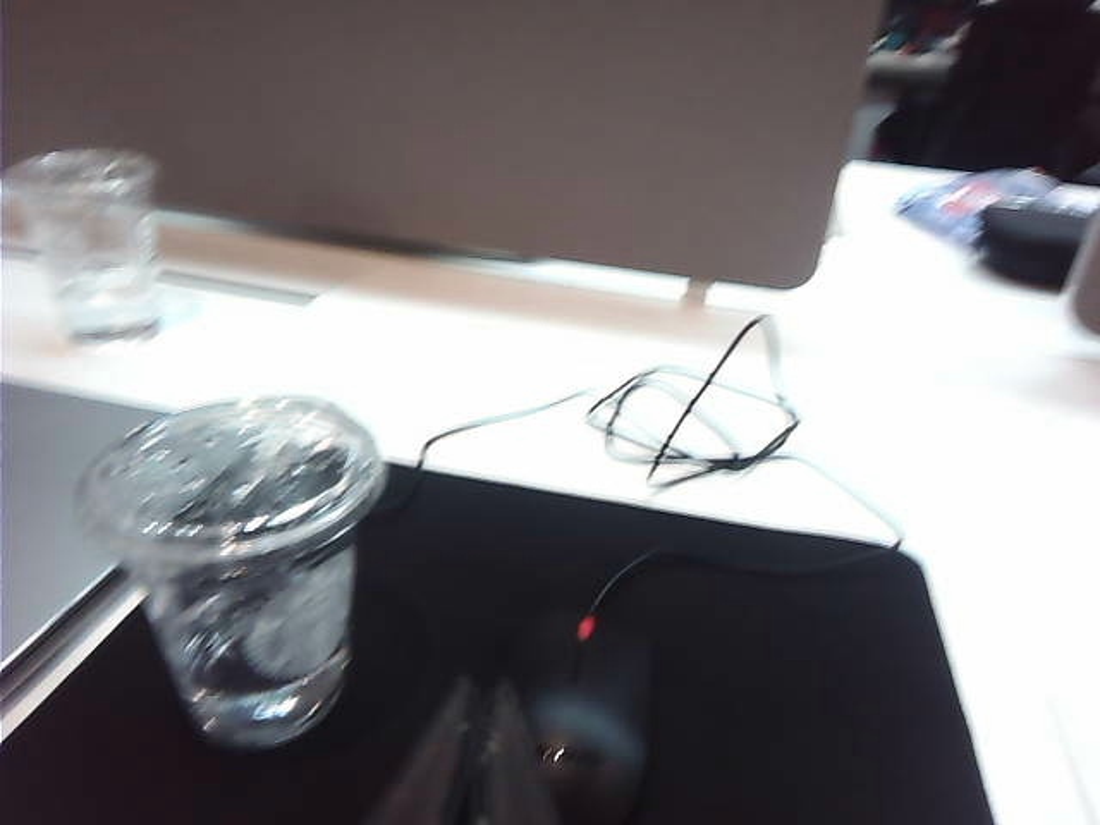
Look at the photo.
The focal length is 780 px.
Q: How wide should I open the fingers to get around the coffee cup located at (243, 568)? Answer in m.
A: It's about 0.089 m across.
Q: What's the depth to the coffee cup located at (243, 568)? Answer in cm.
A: The camera is 24.0 cm from the coffee cup located at (243, 568).
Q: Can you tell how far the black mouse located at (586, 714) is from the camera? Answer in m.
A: Its depth is about 0.281 m.
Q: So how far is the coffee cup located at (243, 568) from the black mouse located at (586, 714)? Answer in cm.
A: About 13.0 cm.
